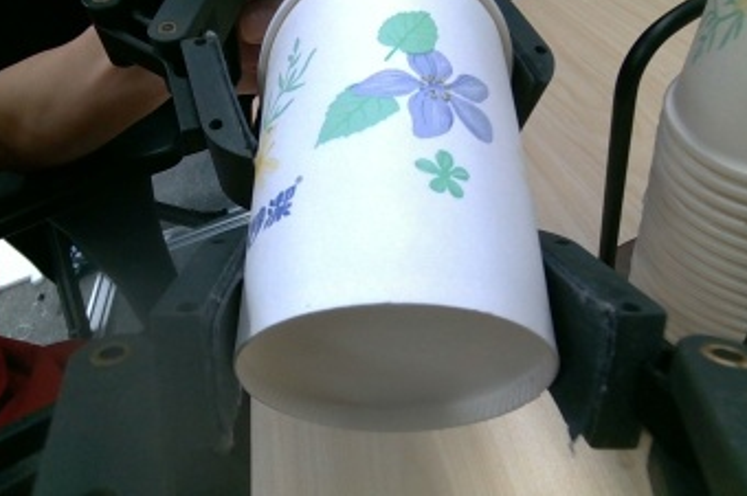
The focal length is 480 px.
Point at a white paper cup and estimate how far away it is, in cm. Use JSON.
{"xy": [396, 336], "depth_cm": 6.1}
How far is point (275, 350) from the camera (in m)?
0.064
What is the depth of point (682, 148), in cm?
12.9
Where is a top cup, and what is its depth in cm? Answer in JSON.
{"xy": [741, 84], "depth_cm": 10.8}
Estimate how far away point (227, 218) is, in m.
1.335
